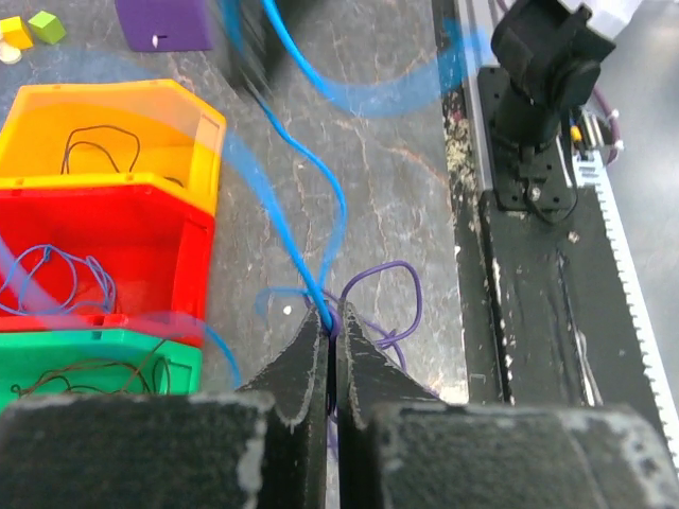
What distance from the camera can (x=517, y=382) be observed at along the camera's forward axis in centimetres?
36.6

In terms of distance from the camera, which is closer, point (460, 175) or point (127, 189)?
point (127, 189)

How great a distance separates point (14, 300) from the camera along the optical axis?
37.6cm

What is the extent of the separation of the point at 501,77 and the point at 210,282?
0.394 m

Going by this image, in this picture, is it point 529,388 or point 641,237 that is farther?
point 641,237

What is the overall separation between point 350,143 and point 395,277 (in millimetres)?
162

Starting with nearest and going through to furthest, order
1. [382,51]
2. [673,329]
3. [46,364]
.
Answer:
[46,364]
[673,329]
[382,51]

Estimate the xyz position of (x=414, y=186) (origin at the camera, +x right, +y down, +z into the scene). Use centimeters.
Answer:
(7.5, -6.9, 46.1)

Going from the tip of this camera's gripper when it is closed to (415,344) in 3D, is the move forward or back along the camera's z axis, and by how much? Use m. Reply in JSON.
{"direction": "forward", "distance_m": 0.234}

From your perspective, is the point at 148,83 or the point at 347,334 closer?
the point at 347,334

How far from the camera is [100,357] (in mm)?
321

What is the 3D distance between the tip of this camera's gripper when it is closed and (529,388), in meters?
0.279

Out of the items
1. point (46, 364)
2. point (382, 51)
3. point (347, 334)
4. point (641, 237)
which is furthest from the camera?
point (382, 51)

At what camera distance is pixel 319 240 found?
43.0 cm

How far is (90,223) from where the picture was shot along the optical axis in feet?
1.282

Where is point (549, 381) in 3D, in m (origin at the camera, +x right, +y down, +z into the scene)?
(0.169, 0.102, 0.366)

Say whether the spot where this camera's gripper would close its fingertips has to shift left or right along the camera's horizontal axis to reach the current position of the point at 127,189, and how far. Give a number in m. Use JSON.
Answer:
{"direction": "left", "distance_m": 0.166}

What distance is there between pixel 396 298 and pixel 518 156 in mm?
201

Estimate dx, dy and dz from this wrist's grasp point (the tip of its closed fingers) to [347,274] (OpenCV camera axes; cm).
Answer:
(1.0, -0.2, 26.5)

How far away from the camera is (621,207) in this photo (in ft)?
1.463

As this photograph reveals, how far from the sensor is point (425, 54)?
0.557 m

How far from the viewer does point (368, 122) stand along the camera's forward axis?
50.3 centimetres

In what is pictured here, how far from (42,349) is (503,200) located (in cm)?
40.1

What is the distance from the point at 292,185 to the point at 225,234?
0.277 feet

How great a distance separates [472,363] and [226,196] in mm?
278

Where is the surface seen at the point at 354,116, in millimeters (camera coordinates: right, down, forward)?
(17, -154, 507)

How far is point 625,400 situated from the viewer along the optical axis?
1.169ft
